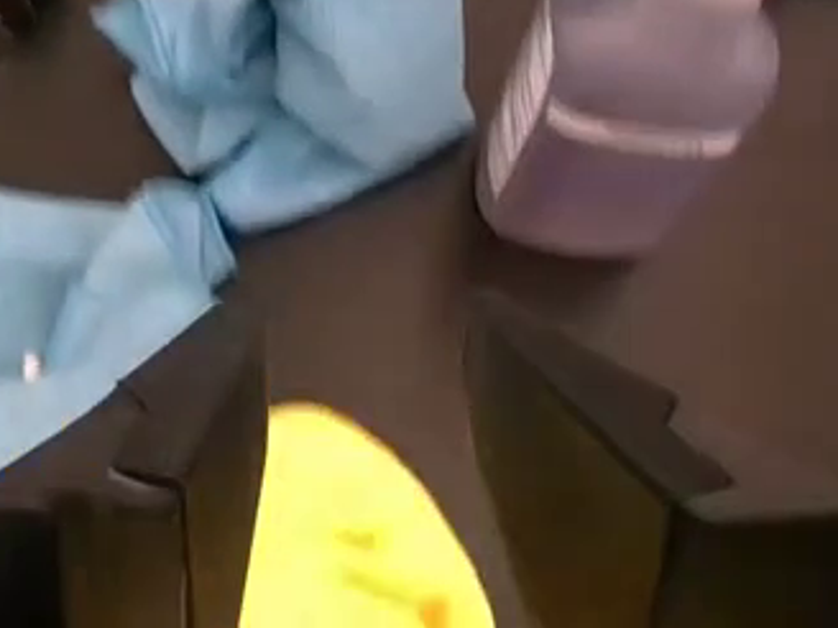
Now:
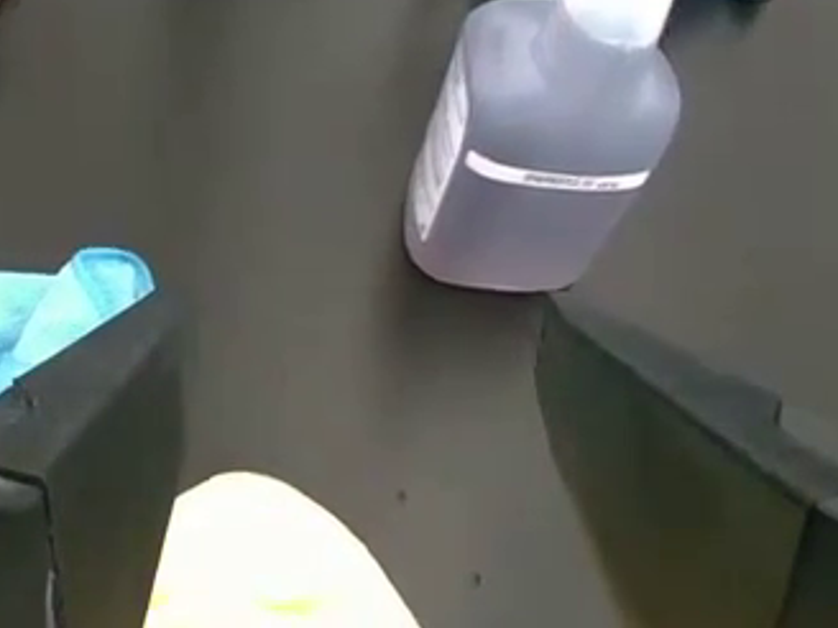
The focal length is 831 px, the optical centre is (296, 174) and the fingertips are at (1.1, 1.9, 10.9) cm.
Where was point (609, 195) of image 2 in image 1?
[692, 161]
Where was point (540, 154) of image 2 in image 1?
[626, 114]
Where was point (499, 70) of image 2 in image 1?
[588, 24]
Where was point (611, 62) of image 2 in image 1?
[710, 19]
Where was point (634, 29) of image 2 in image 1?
out of view
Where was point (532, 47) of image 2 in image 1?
[625, 1]
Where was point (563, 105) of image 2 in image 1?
[653, 64]
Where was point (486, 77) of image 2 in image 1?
[574, 31]
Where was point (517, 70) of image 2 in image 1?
[607, 24]
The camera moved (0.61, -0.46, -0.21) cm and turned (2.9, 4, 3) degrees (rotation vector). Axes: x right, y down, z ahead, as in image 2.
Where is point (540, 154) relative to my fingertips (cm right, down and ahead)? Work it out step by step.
Same point in image 1: (626, 114)
Lens distortion: small
Without the rotation = (626, 114) rotated by (-2.9, -4, -3) degrees = (557, 142)
Parallax in x = 557 - 540 = 17 px
Pixels from centre = 557 - 296 = 261 px
Depth = (focal length * move right - pixels from centre * move ahead) / parallax = (831 * 0.61 - 261 * (-0.21)) / 17 = (506.91 - (-54.81)) / 17 = 561.72 / 17 = 33.0 cm
Right of the camera = (x - centre x) * depth / focal length = (540 - 296) * 33.0 / 831 = 9.7 cm
Down from the camera = (y - centre y) * depth / focal length = (154 - 174) * 33.0 / 831 = -0.8 cm
Offset = (right, down, depth) - fingertips = (9.7, -0.8, 33.0) - (1.1, 1.9, 10.9) = (8.6, -2.7, 22.1) cm
Is that point where the fingertips would close? no
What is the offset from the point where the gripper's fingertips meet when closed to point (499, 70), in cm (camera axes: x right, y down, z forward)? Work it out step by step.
Same point in image 1: (588, 24)
Lens distortion: small, but the shift is too small to rely on once the turn is undone
Depth ≈ 33.0 cm
Right of the camera = (x - centre x) * depth / focal length = (499 - 296) * 33.0 / 831 = 8.1 cm
Down from the camera = (y - centre y) * depth / focal length = (70 - 174) * 33.0 / 831 = -4.1 cm
Offset = (right, down, depth) - fingertips = (8.1, -4.1, 33.0) - (1.1, 1.9, 10.9) = (7.0, -6.0, 22.1) cm
Is that point where the fingertips would close? no
